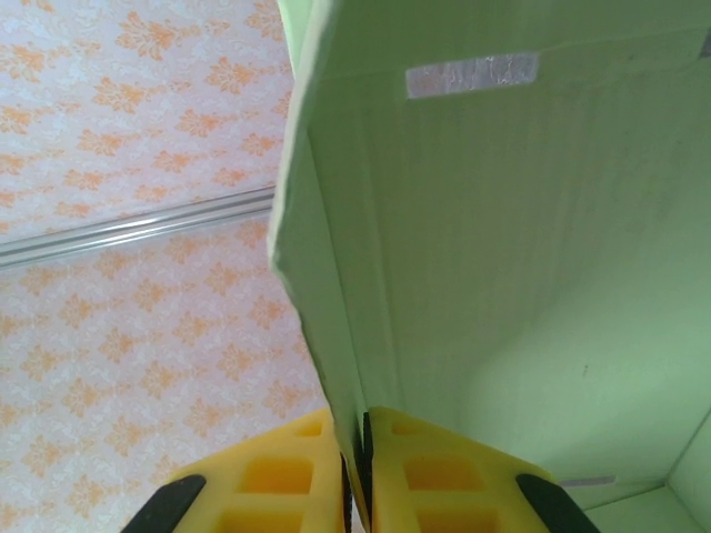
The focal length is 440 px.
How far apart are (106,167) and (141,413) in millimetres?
372

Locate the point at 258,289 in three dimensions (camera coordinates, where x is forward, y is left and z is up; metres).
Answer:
(0.727, 0.170, -0.044)

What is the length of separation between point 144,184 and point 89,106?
186 millimetres

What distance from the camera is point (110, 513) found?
0.62 meters

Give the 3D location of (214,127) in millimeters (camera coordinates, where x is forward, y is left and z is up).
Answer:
(562, 189, 177)

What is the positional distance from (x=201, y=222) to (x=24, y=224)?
0.26 m

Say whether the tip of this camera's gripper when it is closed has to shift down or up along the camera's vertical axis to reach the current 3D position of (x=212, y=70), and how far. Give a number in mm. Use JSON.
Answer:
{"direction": "up", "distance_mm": 245}

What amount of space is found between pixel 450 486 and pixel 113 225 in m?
0.79

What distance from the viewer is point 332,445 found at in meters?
0.07

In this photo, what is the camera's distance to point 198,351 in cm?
69.6

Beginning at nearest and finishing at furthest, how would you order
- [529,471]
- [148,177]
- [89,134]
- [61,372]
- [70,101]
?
1. [529,471]
2. [70,101]
3. [89,134]
4. [148,177]
5. [61,372]

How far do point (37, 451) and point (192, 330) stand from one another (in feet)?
0.92

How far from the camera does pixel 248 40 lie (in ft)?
1.46

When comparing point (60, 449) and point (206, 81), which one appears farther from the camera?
point (60, 449)

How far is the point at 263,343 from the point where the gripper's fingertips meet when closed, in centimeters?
63.4

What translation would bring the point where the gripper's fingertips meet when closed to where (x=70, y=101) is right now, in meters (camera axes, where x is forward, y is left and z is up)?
(0.371, 0.313, 0.209)

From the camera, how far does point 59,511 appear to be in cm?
62.4

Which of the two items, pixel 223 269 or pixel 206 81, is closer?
pixel 206 81

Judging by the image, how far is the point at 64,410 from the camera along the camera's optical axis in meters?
0.67

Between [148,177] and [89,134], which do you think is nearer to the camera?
[89,134]

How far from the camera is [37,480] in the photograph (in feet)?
2.08

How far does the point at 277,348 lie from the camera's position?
27.54 inches

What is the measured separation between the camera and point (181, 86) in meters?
0.48

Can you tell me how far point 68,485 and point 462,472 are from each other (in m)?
0.78

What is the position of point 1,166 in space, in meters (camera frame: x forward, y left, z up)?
(0.535, 0.446, 0.121)

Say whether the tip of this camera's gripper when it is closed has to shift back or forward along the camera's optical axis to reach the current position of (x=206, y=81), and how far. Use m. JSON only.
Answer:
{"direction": "forward", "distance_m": 0.391}

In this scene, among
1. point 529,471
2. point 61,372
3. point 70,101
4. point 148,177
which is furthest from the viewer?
point 61,372
